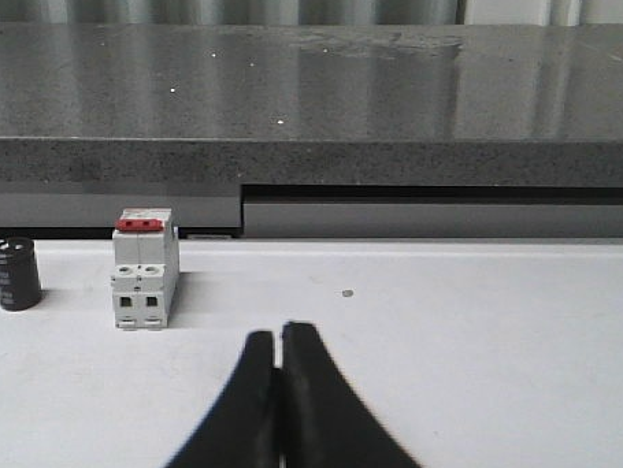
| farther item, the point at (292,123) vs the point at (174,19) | The point at (174,19) |
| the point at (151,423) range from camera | 0.39 meters |
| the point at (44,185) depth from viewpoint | 0.55 meters |
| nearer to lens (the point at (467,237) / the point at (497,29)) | The point at (467,237) |
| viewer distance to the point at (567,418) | 0.40 meters |
